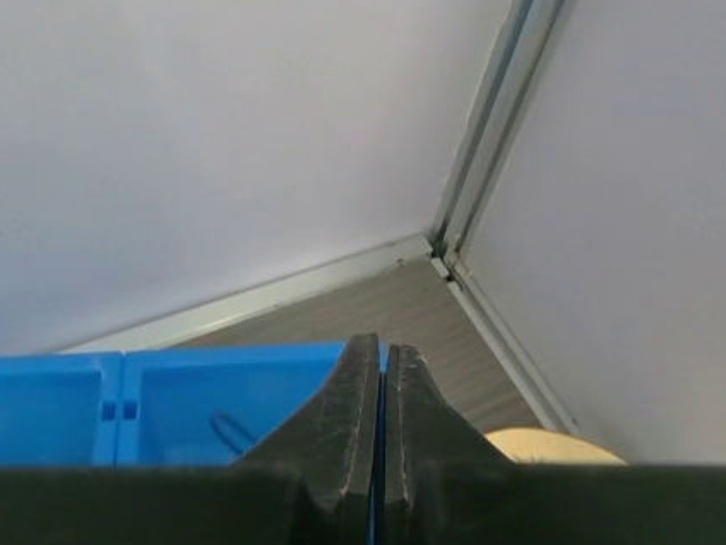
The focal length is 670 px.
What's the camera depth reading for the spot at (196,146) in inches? 16.9 inches
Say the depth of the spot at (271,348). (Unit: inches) 15.7 inches
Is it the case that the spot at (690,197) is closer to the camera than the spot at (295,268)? Yes
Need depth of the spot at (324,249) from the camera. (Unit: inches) 23.2 inches
